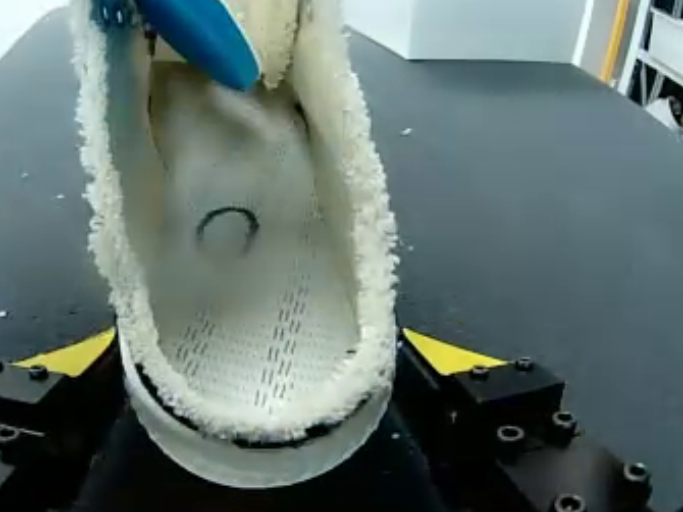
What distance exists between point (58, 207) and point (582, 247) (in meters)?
0.249

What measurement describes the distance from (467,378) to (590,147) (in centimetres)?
27.4

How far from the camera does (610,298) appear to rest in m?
0.168

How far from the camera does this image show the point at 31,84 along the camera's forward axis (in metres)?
0.254

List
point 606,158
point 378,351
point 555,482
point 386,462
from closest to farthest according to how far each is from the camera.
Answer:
point 555,482 → point 378,351 → point 386,462 → point 606,158

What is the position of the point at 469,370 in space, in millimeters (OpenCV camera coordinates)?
(30, 26, 93)

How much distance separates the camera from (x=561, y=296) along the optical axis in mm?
166

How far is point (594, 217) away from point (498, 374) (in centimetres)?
17.1

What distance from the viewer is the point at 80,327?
0.122 meters

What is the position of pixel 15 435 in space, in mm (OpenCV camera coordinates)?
(-58, 37, 58)

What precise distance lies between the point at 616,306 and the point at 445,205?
98 mm

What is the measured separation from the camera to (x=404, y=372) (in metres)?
0.112

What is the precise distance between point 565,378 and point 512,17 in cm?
39.5

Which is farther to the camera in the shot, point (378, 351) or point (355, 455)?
point (355, 455)

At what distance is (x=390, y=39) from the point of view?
37.4cm

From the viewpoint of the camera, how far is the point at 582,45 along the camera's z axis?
1.723 metres

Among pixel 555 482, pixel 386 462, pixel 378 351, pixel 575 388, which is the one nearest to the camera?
pixel 555 482

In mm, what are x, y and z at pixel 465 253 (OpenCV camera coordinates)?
(53, 0, 178)

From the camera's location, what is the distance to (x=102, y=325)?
12.5cm

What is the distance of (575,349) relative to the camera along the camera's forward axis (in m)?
0.146

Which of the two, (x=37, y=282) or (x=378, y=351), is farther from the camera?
(x=37, y=282)

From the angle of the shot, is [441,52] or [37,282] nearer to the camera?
[37,282]

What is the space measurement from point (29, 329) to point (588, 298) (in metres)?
0.217
